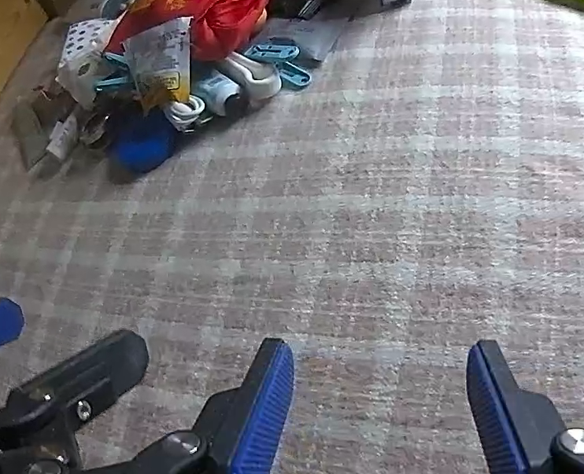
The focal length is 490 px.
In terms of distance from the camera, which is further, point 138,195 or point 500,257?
point 138,195

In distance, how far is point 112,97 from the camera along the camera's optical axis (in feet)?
1.114

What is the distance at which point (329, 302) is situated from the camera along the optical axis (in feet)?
0.775

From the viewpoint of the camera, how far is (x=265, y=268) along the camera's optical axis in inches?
10.12

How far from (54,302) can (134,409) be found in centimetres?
10.6

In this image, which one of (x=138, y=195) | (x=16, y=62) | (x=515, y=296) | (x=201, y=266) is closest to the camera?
(x=515, y=296)

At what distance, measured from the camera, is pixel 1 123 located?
0.454 meters

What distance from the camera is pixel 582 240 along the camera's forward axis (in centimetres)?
20.3

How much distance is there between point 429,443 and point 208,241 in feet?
0.538

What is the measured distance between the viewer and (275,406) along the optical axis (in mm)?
102

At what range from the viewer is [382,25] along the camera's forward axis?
0.316 meters

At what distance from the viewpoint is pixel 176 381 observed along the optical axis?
0.245 metres

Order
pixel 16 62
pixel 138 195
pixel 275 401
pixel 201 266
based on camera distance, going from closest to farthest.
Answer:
pixel 275 401 < pixel 201 266 < pixel 138 195 < pixel 16 62

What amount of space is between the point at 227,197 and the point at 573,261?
0.196m

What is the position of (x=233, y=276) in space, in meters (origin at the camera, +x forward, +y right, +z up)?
(0.262, -0.032, -0.021)

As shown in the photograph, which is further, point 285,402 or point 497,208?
point 497,208

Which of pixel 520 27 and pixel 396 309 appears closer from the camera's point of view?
pixel 396 309

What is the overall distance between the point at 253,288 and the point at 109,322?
0.325 feet

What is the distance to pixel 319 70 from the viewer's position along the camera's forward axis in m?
0.313

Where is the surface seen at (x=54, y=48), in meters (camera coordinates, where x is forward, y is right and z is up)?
(0.486, -0.286, 0.213)

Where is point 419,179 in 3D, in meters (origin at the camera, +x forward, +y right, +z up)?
(0.249, 0.067, 0.031)

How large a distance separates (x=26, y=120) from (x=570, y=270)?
18.23 inches
